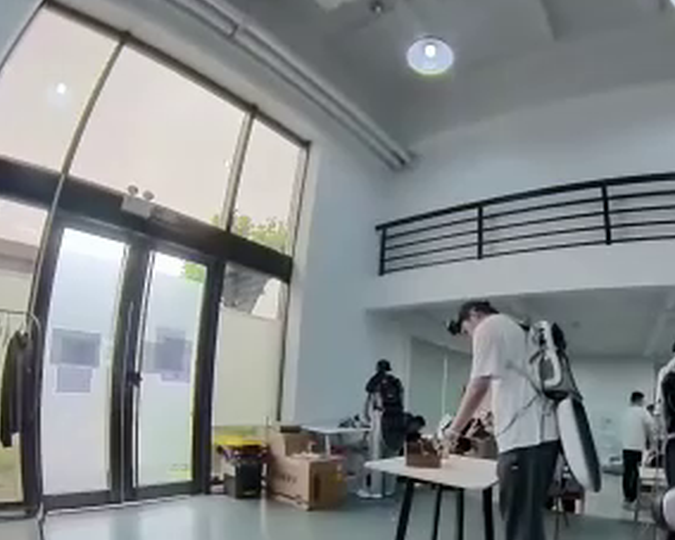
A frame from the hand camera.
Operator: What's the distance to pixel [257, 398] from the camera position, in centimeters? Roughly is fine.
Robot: 385 centimeters
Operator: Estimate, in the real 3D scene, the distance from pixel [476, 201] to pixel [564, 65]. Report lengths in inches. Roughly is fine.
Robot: 87 inches
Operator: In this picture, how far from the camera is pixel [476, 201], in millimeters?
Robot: 4509 millimeters
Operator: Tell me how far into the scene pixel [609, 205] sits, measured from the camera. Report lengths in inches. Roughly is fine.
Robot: 132 inches
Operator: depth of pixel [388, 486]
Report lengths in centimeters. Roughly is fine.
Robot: 344 centimeters
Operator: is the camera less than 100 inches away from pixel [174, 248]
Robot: No
